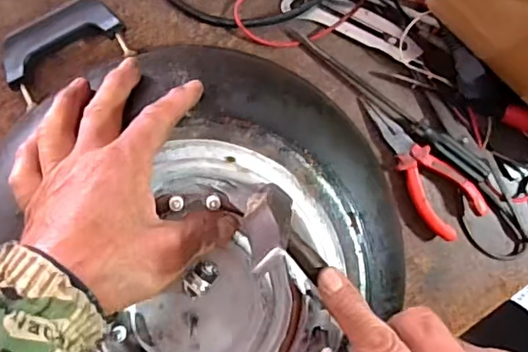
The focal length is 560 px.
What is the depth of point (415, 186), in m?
0.49
